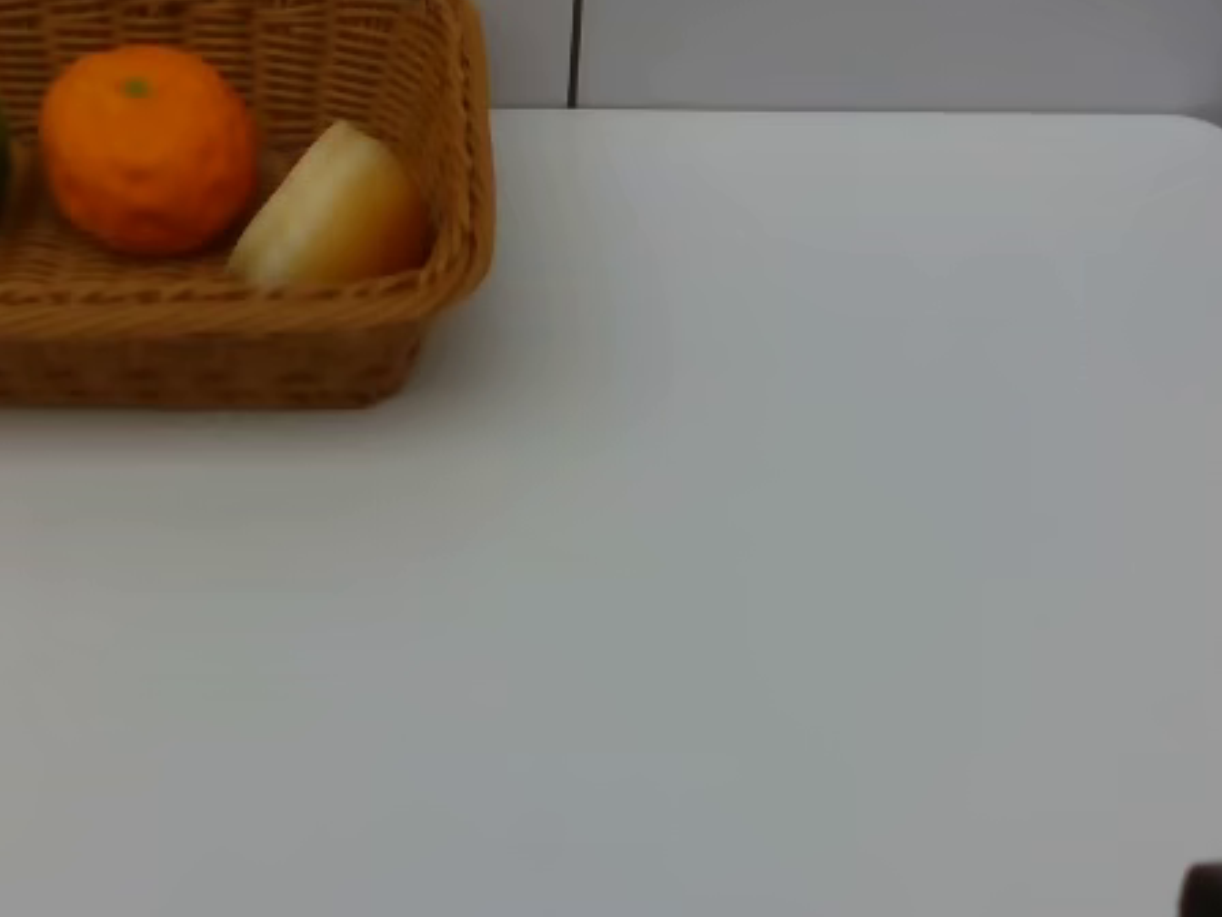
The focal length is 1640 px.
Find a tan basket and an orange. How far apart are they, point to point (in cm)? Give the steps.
Tan basket: at (31, 317), depth ~ 47.4 cm
Orange: at (145, 132), depth ~ 54.6 cm
Difference in the image plane ~ 7.3 cm
Depth difference = 54.6 - 47.4 = 7.2 cm
Total distance = sqrt(difference in the image plane**2 + depth difference**2) = sqrt(7.3**2 + 7.2**2) = 10.3 cm
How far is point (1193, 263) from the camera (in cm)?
61.4
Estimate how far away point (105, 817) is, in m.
0.439
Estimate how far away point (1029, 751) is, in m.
0.458
